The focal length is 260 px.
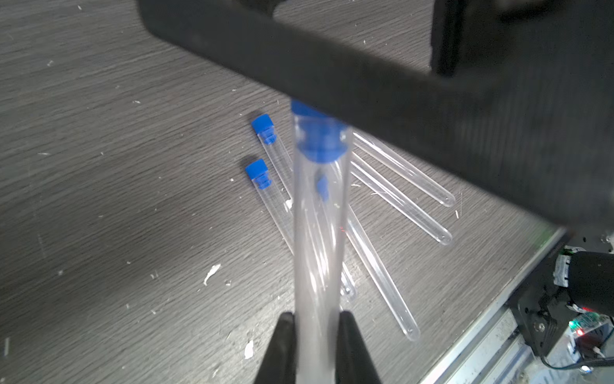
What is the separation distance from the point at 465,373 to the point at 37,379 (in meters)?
0.335

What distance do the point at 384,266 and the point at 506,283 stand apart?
16.3 centimetres

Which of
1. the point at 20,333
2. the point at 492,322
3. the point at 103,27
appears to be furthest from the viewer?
the point at 492,322

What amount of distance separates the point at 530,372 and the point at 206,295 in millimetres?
348

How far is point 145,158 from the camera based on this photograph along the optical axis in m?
0.183

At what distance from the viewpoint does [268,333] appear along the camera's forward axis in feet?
0.661

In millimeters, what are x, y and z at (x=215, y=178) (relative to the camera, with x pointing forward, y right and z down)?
(198, -69, -10)

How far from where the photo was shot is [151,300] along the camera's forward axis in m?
0.178

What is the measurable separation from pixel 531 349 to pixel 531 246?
4.17 inches

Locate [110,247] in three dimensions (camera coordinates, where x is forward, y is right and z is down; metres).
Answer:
(0.172, -0.128, 0.033)

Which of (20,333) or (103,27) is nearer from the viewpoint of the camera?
(20,333)

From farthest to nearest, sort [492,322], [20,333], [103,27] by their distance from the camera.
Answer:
[492,322] → [103,27] → [20,333]

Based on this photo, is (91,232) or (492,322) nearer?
(91,232)

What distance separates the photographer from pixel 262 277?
0.667 ft

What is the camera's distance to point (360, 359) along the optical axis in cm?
7.1

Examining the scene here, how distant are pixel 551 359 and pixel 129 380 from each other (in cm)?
41.1

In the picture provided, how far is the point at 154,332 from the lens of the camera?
0.580 ft

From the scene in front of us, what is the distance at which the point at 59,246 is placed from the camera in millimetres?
163

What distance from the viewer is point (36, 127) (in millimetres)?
164

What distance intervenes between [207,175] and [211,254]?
54 mm

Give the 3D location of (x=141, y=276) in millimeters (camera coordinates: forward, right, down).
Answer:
(177, -110, 52)

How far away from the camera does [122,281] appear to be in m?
0.173

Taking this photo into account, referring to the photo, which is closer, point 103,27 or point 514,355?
point 103,27
